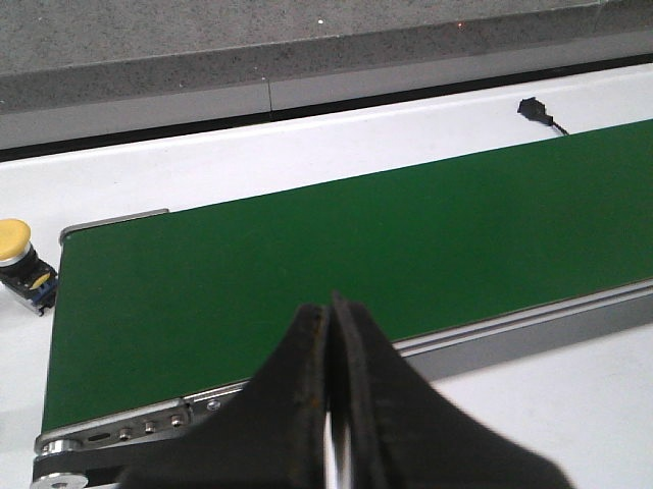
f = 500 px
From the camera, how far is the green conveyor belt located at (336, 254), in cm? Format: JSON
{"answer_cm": 35.1}

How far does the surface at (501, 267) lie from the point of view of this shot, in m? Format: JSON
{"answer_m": 0.340}

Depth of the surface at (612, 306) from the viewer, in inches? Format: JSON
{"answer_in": 13.6}

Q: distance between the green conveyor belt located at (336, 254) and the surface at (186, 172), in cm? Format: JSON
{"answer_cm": 22.8}

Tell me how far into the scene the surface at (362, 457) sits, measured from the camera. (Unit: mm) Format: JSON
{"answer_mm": 68}

